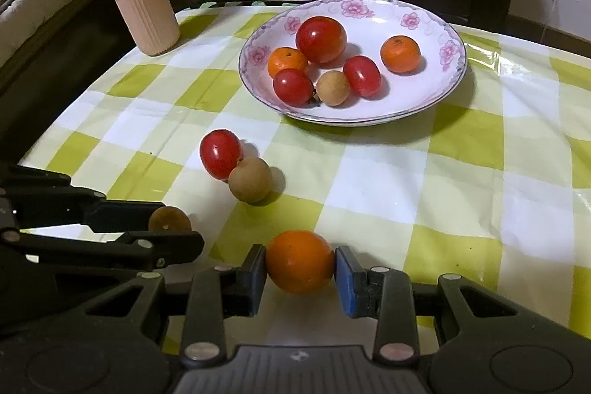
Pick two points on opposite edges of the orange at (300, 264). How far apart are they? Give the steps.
Actual size ≈ 2.7 cm
Edges: (300, 230), (300, 293)
Size in the image = 293 - 230 = 63 px
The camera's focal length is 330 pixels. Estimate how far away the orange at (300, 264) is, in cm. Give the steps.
Depth = focal length * actual size / size in the image = 330 * 2.7 / 63 = 14.1 cm
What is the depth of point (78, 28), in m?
0.381
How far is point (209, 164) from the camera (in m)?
0.216
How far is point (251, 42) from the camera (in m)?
0.274
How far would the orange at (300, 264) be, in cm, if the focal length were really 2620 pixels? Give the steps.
Depth = focal length * actual size / size in the image = 2620 * 2.7 / 63 = 112.3 cm
